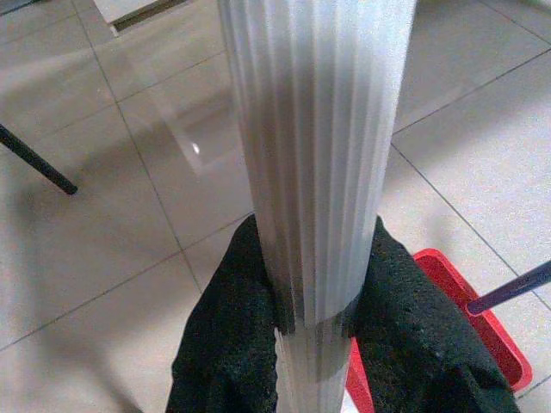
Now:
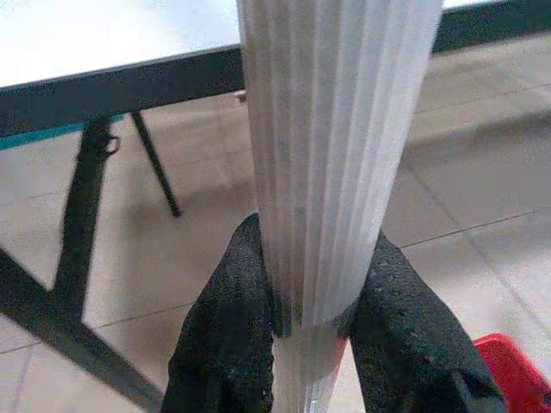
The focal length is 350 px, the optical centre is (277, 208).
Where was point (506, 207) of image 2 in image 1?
[431, 101]
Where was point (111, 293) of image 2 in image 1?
[16, 302]
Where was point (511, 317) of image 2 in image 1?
[442, 224]
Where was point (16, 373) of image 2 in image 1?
out of view
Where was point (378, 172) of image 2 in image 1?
moved
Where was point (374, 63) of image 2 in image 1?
moved
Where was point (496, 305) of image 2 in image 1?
[426, 214]
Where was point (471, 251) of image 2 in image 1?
[398, 160]
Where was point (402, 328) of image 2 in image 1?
on the gripper
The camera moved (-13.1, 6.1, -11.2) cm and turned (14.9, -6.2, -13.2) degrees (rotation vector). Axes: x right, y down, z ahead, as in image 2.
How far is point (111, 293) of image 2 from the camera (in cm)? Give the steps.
Match in image 1: (16, 302)
Lens distortion: small
Without the rotation = (16, 302) rotated by (-14.9, 6.2, 13.2) degrees = (28, 335)
Shift in x = 28 − 111 = -83 px
Pixels from centre = 28 − 277 = -249 px
Depth = (focal length × move right − pixels from centre × move ahead) / shift = (350 × (-13.1) − (-249) × (-11.2)) / (-83) = (-4585 − 2788.8) / (-83) = -7373.8 / (-83) = 88.8 cm
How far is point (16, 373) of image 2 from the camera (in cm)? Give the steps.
Match in image 1: out of view, so can't triangulate
Depth by eye ≈ 77.1 cm
